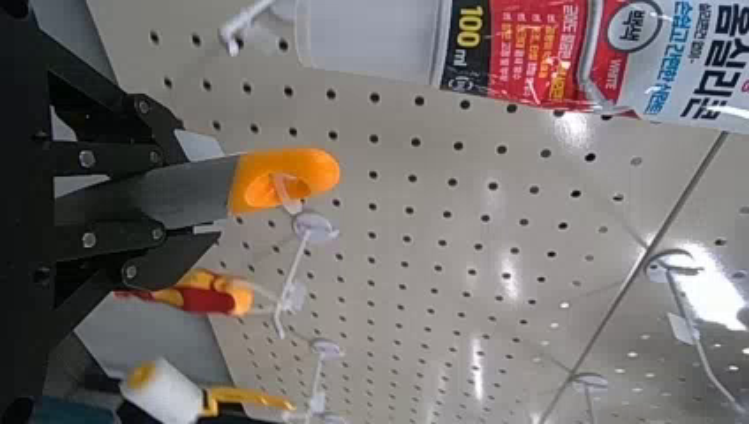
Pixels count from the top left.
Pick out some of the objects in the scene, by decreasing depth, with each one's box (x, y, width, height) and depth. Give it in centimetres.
- white pegboard hook: [572, 373, 37, 51]; 40.1 cm
- white paint roller: [120, 359, 83, 65]; 36.0 cm
- white pegboard hook: [645, 249, 102, 166]; 29.5 cm

